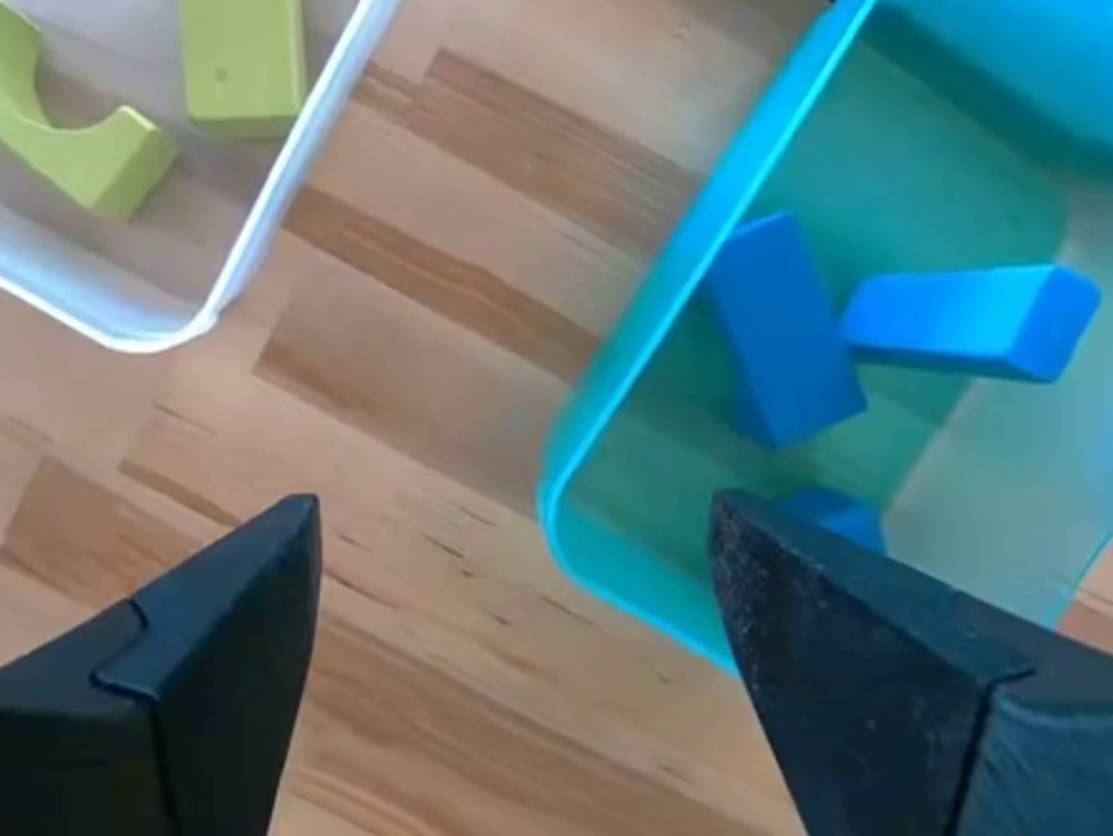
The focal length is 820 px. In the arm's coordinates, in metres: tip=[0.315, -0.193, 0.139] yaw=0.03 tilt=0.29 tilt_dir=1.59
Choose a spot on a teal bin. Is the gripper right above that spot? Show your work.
Teal bin: pixel (993, 127)
Going straight down, the gripper lands at: (475, 409)
Error right in the picture ≈ 0.164 m
Error up in the picture ≈ 0.090 m
Picture right, in the arm's axes = (cos(yaw), sin(yaw)) = (cos(0.03), sin(0.03)) = (1.000, 0.030)
Picture up, in the arm's axes = (-sin(yaw), cos(yaw)) = (-0.030, 1.000)
Move = error right × picture right + error up × picture up = 0.164 × (1.000, 0.030) + 0.090 × (-0.030, 1.000) = (0.161, 0.095) m
Target = tip + move = (0.315, -0.193) + (0.161, 0.095) = (0.476, -0.098) m
Length of the move = √(0.161² + 0.095²) = 0.187 m
Lined up (within 0.02 m)? 0.187 ≥ 0.02, so no
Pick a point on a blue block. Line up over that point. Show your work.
Blue block: pixel (980, 321)
Going straight down, the gripper lands at: (475, 409)
Error right in the picture ≈ 0.120 m
Error up in the picture ≈ 0.027 m
Picture right, in the arm's axes = (cos(yaw), sin(yaw)) = (cos(0.03), sin(0.03)) = (1.000, 0.030)
Picture up, in the arm's axes = (-sin(yaw), cos(yaw)) = (-0.030, 1.000)
Move = error right × picture right + error up × picture up = 0.120 × (1.000, 0.030) + 0.027 × (-0.030, 1.000) = (0.119, 0.031) m
Target = tip + move = (0.315, -0.193) + (0.119, 0.031) = (0.434, -0.162) m
Length of the move = √(0.119² + 0.031²) = 0.123 m
Lined up already (within 0.02 m)? 0.123 ≥ 0.02, so no
